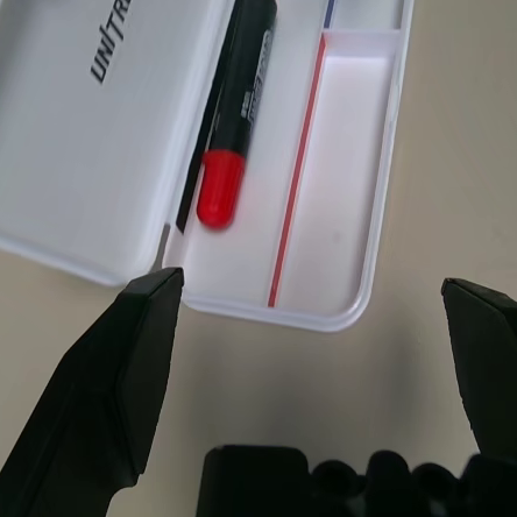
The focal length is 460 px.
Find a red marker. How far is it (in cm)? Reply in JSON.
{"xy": [236, 108], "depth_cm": 20.5}
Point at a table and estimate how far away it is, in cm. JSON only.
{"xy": [2, 305], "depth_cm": 21.6}
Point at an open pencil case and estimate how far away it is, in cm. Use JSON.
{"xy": [358, 212], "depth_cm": 19.3}
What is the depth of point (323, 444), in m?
0.17
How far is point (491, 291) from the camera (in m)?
0.11
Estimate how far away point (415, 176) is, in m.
0.20
